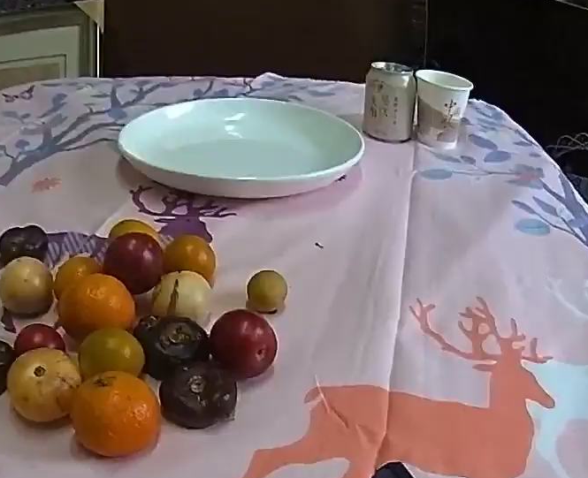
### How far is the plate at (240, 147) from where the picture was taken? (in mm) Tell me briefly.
About 609mm.

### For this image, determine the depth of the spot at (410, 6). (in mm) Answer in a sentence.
I'd say 1315mm.

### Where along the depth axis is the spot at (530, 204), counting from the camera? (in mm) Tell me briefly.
Estimated at 521mm.

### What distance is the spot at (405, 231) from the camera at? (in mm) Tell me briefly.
471mm or so.

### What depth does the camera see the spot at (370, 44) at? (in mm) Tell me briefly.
Depth: 1362mm.

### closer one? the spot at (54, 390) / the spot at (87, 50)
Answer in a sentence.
The closer one is the spot at (54, 390).

